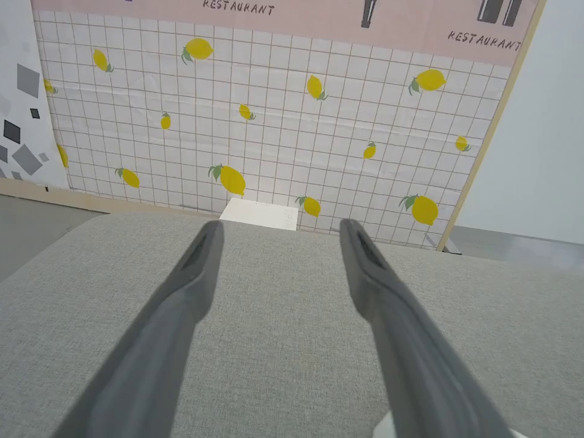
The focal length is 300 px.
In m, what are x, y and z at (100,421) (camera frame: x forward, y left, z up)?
(0.049, 0.033, -0.036)

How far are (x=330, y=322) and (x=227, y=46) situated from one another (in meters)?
0.737

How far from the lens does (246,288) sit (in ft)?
1.032

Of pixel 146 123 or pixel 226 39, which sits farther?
pixel 146 123

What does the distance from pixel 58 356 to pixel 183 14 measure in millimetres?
798

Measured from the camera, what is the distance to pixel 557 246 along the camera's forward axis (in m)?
1.188

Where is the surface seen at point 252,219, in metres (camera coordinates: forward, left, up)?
(0.870, 0.118, 0.000)

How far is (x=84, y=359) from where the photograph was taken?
22.3 centimetres

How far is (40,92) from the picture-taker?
2.670 feet

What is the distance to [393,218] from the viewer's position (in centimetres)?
95.7

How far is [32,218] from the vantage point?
97.0 centimetres

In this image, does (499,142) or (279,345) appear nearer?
(279,345)

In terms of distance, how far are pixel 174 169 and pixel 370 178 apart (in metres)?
0.610

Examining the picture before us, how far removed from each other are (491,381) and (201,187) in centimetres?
87.0

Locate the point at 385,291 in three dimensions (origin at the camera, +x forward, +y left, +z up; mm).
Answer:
(96, -29, -22)

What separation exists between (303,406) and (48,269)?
30.4 centimetres

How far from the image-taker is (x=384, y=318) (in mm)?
91

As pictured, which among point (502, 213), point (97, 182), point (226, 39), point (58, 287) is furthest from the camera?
point (502, 213)

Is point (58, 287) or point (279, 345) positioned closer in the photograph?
point (279, 345)

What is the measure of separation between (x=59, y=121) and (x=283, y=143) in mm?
718

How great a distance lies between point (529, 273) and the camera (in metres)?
0.427

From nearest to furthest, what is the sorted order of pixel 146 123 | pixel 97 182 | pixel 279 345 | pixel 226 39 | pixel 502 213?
pixel 279 345
pixel 226 39
pixel 146 123
pixel 97 182
pixel 502 213

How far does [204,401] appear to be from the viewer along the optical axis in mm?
210
